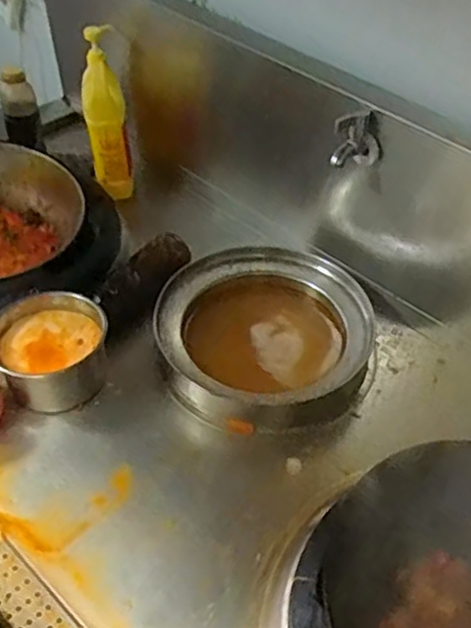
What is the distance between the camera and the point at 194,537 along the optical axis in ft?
2.517

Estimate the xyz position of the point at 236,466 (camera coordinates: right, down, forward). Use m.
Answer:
(0.002, 0.197, 0.838)

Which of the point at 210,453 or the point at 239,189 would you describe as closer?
the point at 210,453

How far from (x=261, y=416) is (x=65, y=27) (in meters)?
0.853

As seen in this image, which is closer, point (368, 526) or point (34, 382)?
point (368, 526)

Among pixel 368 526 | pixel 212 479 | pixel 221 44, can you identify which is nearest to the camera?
pixel 368 526

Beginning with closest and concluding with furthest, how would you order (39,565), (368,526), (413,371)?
(368,526) → (39,565) → (413,371)

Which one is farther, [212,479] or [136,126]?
[136,126]

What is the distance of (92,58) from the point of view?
114.3cm

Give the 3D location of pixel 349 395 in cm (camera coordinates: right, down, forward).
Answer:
(16.1, 11.5, 91.6)

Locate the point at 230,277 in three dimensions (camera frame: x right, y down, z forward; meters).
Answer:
(-0.008, -0.055, 1.021)

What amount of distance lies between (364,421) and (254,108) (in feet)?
2.224

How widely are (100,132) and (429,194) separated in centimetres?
56.0

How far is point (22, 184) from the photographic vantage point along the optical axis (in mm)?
1149

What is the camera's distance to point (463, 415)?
0.909 metres

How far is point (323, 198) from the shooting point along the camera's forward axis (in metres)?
1.141

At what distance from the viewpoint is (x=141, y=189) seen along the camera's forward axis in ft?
4.328

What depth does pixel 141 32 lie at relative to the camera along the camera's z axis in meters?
1.223

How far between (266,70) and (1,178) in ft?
1.702

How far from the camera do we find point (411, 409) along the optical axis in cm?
91.4

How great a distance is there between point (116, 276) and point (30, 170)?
0.908ft

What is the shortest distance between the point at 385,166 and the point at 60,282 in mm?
554

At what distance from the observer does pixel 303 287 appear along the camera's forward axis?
99.1 cm
